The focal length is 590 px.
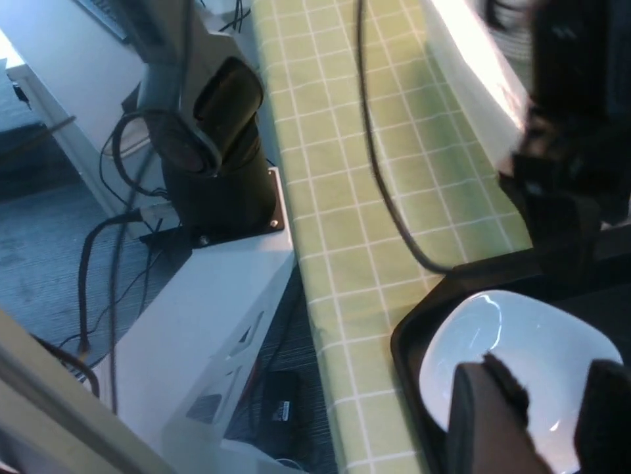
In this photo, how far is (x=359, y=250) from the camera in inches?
21.33

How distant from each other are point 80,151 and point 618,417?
1534 mm

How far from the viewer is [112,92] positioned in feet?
3.751

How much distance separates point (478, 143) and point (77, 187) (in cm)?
150.1

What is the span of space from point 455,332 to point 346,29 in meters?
0.445

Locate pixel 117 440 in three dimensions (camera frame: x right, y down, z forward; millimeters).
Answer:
(-89, 92, 268)

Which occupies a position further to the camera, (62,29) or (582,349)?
(62,29)

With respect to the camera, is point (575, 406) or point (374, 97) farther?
point (374, 97)

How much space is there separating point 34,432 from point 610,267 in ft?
1.373

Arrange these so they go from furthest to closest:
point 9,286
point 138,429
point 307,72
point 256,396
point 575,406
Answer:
point 9,286, point 256,396, point 307,72, point 138,429, point 575,406

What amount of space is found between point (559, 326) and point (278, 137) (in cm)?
34.9

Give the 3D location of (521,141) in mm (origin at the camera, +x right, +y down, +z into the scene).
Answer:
(101, -47, 294)

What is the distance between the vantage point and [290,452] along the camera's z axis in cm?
104.3

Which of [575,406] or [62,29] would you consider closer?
[575,406]

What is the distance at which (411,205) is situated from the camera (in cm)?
56.3

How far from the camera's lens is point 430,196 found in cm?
56.5

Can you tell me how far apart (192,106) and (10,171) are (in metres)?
1.688

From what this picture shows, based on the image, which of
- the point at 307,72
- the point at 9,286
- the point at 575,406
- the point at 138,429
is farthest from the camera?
the point at 9,286

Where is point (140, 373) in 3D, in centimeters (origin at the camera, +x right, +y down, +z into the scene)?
(-16.0, 12.5, 54.6)

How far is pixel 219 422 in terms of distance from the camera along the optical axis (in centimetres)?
61.4

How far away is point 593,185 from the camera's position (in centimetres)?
30.5

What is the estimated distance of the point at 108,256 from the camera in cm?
156.9

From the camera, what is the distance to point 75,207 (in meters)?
1.761
